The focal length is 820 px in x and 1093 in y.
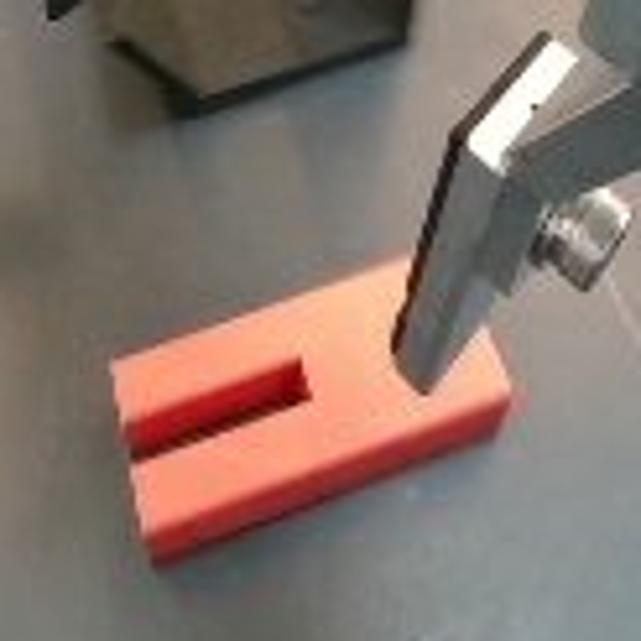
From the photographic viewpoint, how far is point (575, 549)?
0.224 m

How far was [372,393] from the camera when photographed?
22.1 cm

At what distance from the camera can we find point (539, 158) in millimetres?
106

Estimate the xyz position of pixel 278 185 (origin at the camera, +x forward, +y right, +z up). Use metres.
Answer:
(0.268, -0.014, 0.033)

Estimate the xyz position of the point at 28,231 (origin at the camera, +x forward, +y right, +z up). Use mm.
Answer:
(253, -94, 22)

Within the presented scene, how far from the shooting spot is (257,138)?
276mm

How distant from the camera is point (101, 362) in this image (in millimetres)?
236

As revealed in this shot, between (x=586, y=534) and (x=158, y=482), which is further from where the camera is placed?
(x=586, y=534)

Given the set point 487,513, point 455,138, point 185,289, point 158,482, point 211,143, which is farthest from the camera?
point 211,143

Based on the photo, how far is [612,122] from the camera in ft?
0.326

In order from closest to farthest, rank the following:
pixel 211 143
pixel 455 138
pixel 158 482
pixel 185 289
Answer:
pixel 455 138 → pixel 158 482 → pixel 185 289 → pixel 211 143

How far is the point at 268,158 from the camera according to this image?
27.2cm

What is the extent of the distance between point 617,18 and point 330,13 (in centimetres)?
20.4

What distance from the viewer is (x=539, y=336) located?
251 mm

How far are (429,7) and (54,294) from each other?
15.7cm

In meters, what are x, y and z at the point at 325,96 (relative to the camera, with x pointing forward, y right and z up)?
(0.285, 0.001, 0.058)

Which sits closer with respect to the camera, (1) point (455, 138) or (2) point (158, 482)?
(1) point (455, 138)

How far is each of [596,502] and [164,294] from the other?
0.128 m

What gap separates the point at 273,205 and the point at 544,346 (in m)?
0.087

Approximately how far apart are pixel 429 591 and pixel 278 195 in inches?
4.12

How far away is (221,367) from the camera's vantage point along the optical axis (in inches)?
8.69

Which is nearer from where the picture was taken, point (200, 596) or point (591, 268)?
point (591, 268)

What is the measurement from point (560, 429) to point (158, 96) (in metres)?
0.152
